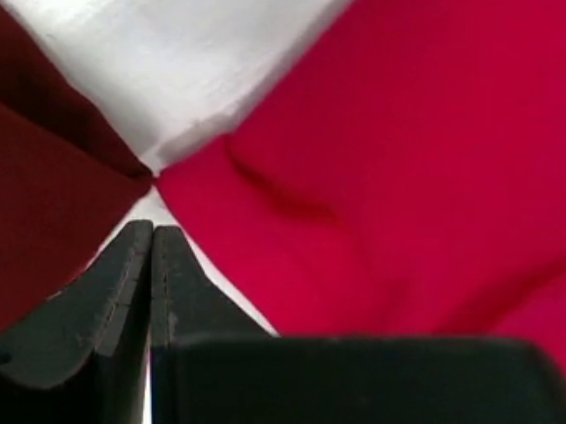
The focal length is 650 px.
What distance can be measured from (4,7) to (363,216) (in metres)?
0.12

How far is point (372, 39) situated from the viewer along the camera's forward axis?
178mm

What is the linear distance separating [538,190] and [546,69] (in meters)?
0.04

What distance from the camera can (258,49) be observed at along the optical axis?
18.3cm

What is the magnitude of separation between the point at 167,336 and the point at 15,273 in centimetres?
11.3

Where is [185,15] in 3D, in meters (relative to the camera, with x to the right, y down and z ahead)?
(-0.027, -0.055, 0.178)

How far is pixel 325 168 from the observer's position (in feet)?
0.65

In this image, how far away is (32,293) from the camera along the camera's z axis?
0.18 meters

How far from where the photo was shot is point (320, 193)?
0.20 metres

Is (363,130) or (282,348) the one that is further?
(363,130)

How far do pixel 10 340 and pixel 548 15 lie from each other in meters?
0.16

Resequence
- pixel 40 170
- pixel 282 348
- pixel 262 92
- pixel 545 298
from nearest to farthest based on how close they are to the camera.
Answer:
pixel 282 348, pixel 40 170, pixel 262 92, pixel 545 298

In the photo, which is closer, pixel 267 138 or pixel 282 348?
pixel 282 348

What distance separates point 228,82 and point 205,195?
3.5 cm

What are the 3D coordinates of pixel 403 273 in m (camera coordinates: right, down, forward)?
(0.038, 0.019, 0.217)

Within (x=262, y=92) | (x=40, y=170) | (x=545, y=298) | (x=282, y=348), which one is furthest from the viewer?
(x=545, y=298)

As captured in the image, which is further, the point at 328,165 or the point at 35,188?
the point at 328,165

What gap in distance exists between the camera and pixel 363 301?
0.22 meters

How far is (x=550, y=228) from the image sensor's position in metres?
0.21

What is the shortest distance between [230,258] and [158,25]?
0.249 feet

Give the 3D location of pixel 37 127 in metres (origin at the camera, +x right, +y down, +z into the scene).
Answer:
(-0.065, -0.022, 0.164)

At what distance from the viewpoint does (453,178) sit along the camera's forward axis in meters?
0.20

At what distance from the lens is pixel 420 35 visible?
0.18 meters
